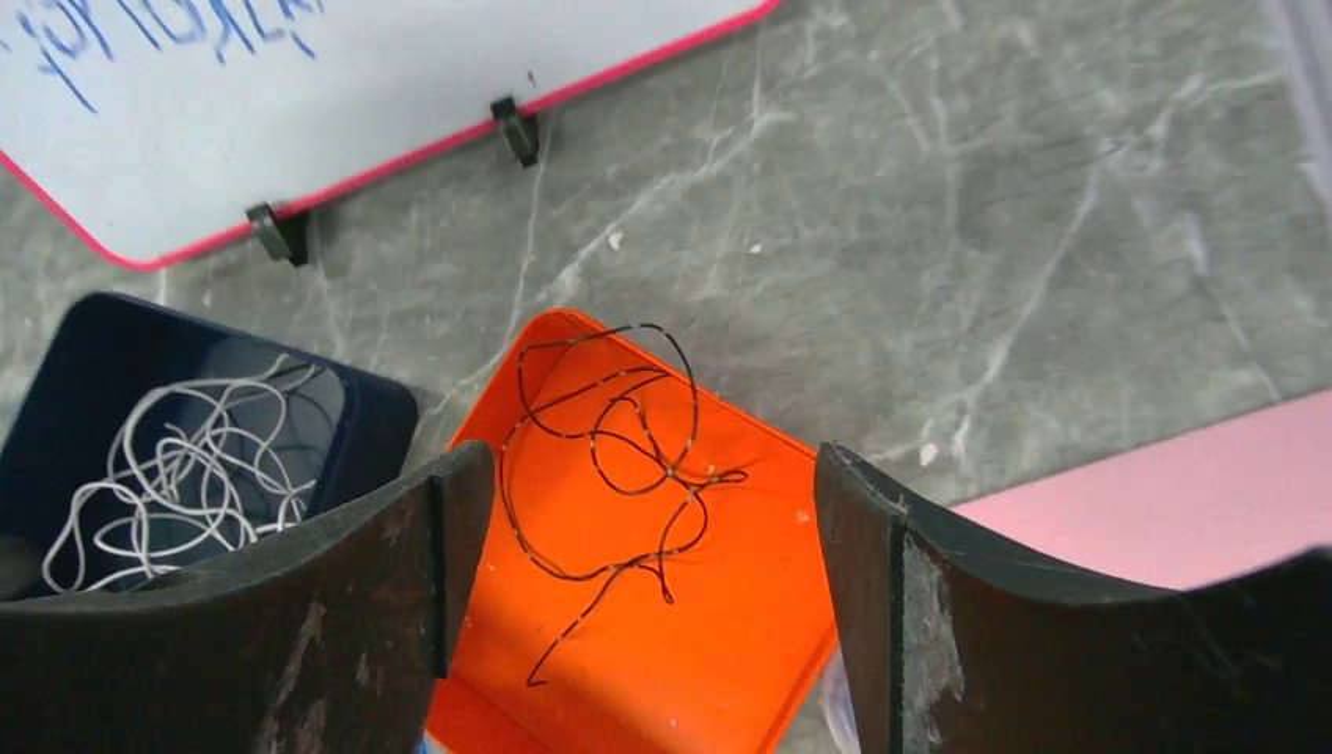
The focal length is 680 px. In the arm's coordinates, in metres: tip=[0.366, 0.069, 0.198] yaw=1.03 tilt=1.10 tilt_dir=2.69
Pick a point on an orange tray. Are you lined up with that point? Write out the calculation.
Orange tray: pixel (682, 676)
Where the gripper would land if it went straight down: (737, 497)
Gap right in the picture ≈ -0.027 m
Gap up in the picture ≈ -0.083 m
Picture right, in the arm's axes = (cos(yaw), sin(yaw)) = (cos(1.03), sin(1.03)) = (0.515, 0.857)
Picture up, in the arm's axes = (-sin(yaw), cos(yaw)) = (-0.857, 0.515)
Move = gap right * picture right + gap up * picture up = -0.027 * (0.515, 0.857) + (-0.083) * (-0.857, 0.515) = (0.057, -0.066) m
New position = tip + move = (0.366, 0.069) + (0.057, -0.066) = (0.423, 0.003) m
Length of the move = sqrt(0.057^2 + (-0.066)^2) = 0.087 m
Lined up (within 0.02 m)? 0.087 >= 0.02, so no
